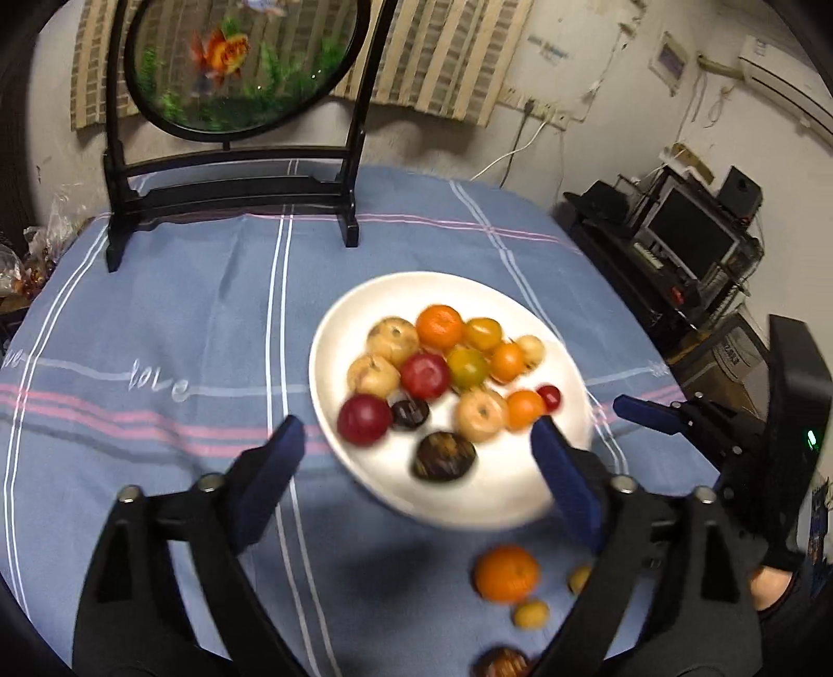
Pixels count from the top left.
- Where in 3D space is the monitor, relative to the camera? Use the camera axes x forward, y right, z up and give the answer in cm.
= [101.1, 117.8, 40.8]
